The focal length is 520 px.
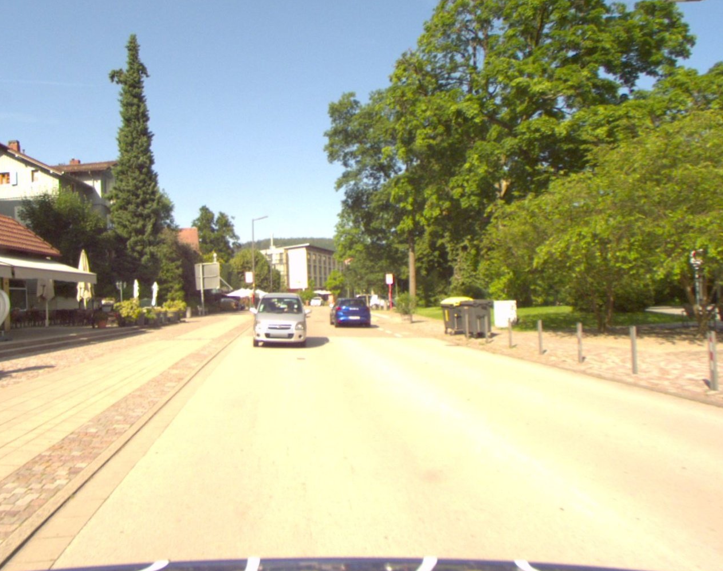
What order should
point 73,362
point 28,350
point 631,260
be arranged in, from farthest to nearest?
point 631,260 > point 28,350 > point 73,362

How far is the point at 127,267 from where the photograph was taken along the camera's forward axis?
3625cm

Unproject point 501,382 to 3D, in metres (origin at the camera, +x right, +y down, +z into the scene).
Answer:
(2.55, 1.91, 11.00)

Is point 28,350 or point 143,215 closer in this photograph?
point 28,350

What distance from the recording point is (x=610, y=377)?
38.0 ft

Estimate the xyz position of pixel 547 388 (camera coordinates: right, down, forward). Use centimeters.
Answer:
(317, 188, 1033)

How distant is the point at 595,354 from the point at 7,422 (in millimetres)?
13725

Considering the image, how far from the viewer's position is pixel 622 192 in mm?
14498

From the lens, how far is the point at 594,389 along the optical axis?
33.6ft

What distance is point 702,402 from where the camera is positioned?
9.12 m

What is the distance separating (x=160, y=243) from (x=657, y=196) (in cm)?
3343

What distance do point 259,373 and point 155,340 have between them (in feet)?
30.4

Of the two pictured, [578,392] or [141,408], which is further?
[578,392]

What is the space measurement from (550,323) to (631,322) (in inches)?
107

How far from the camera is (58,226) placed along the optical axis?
108 ft

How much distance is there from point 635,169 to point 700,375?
691 centimetres

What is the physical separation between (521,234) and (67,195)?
28677 millimetres

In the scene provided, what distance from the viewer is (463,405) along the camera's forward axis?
27.8ft

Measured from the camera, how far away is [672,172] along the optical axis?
47.2 ft

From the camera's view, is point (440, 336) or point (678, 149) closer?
point (678, 149)

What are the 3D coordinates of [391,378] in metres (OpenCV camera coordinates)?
(0.46, 1.91, 10.95)

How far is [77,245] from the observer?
3331 cm

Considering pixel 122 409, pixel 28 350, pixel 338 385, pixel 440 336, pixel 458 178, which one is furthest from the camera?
pixel 458 178
